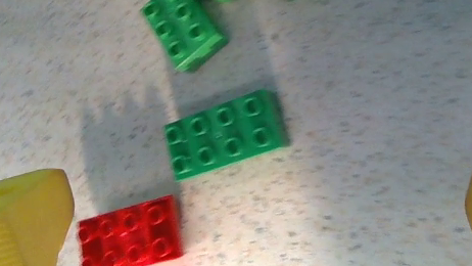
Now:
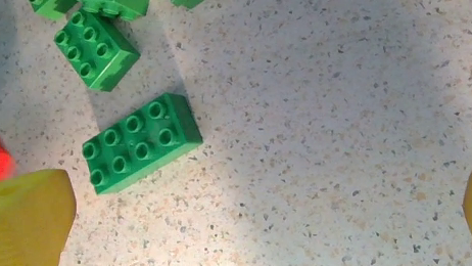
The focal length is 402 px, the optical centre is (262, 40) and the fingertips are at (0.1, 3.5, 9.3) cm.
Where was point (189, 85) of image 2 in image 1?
[282, 82]
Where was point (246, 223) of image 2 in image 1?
[331, 238]
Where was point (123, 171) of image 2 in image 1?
[209, 163]
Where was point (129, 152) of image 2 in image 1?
[214, 143]
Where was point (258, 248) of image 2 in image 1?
out of view
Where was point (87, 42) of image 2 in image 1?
[179, 20]
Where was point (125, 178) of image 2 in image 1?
[208, 170]
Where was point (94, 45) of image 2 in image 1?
[187, 24]
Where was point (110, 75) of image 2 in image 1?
[198, 57]
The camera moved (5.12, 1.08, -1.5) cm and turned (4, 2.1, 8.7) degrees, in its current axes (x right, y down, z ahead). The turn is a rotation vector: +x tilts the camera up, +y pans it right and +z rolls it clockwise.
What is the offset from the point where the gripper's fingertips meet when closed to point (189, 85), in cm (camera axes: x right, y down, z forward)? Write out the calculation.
Match in image 1: (282, 82)
Lens distortion: small
Without the rotation = (282, 82) rotated by (-4, -2.1, -8.7) degrees = (276, 108)
Parallax in x = 276 - 189 = 87 px
Pixels from centre = 276 - 262 = 14 px
Depth = (focal length * move right - pixels from centre * move ahead) / parallax = (402 * 5.12 - 14 * (-1.5)) / 87 = (2058.24 - (-21)) / 87 = 2079.24 / 87 = 23.9 cm
Right of the camera = (x - centre x) * depth / focal length = (189 - 262) * 23.9 / 402 = -4.3 cm
Down from the camera = (y - centre y) * depth / focal length = (85 - 40) * 23.9 / 402 = 2.7 cm
From the fingertips = (right, down, depth) - fingertips = (-4.3, 2.7, 23.9) - (0.1, 3.5, 9.3) = (-4.4, -0.8, 14.6) cm
Between the fingers? no
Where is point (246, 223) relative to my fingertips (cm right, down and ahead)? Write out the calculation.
Match in image 1: (331, 238)
Lens distortion: small
Without the rotation = (331, 238) rotated by (-4, -2.1, -8.7) degrees = (350, 260)
Parallax in x = 350 - 246 = 104 px
Pixels from centre = 350 - 262 = 88 px
Depth = (focal length * move right - pixels from centre * move ahead) / parallax = (402 * 5.12 - 88 * (-1.5)) / 104 = (2058.24 - (-132)) / 104 = 2190.24 / 104 = 21.1 cm
Right of the camera = (x - centre x) * depth / focal length = (246 - 262) * 21.1 / 402 = -0.8 cm
Down from the camera = (y - centre y) * depth / focal length = (223 - 40) * 21.1 / 402 = 9.6 cm
From the fingertips = (right, down, depth) - fingertips = (-0.8, 9.6, 21.1) - (0.1, 3.5, 9.3) = (-0.9, 6.1, 11.8) cm
Between the fingers? no
